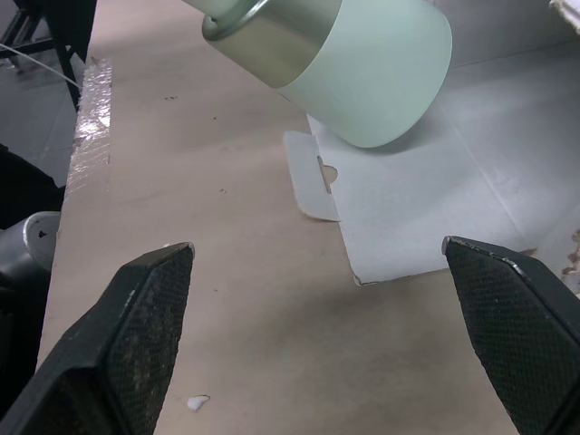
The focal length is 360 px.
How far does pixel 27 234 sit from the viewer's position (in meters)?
0.30

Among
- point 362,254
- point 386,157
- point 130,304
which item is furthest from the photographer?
point 386,157

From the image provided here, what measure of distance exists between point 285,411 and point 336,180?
12.3 cm

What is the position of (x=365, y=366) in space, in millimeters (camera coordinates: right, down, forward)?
(31, 61, 145)

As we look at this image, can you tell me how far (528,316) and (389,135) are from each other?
14.7cm

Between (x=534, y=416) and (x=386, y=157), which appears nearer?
(x=534, y=416)

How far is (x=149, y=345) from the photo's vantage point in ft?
0.23

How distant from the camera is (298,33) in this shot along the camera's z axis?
145 mm

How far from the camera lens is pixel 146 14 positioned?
369 mm

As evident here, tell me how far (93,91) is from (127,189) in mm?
131

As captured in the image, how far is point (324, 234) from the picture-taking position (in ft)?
0.62

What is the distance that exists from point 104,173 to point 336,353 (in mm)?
194

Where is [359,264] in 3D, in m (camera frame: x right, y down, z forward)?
(0.033, 0.023, 0.175)

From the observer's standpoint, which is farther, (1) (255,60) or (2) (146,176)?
(2) (146,176)

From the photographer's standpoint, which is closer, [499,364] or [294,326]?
[499,364]

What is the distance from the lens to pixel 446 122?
0.728ft

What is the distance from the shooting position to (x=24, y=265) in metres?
0.29

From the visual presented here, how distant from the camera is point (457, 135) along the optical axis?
0.21 metres

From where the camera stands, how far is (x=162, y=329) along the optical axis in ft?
0.25

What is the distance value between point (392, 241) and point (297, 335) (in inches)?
2.61

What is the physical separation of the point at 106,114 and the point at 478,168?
0.884 feet

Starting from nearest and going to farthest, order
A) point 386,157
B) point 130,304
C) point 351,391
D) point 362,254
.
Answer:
point 130,304 → point 351,391 → point 362,254 → point 386,157

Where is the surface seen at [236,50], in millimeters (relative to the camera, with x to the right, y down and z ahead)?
(-24, -73, 155)
